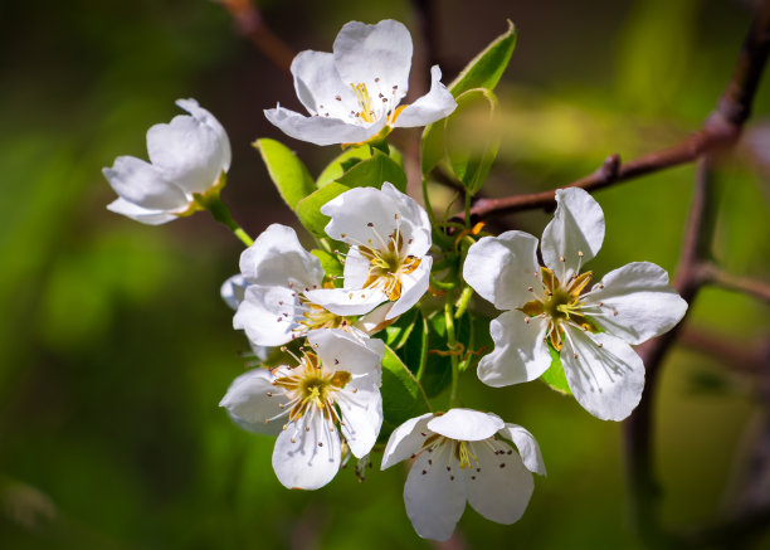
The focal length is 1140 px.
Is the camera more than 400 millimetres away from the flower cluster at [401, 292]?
no
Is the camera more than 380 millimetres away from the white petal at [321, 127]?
no
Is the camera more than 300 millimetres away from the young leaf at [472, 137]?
no
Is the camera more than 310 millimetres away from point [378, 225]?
no
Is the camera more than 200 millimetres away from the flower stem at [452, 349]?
no
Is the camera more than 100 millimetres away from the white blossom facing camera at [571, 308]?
yes
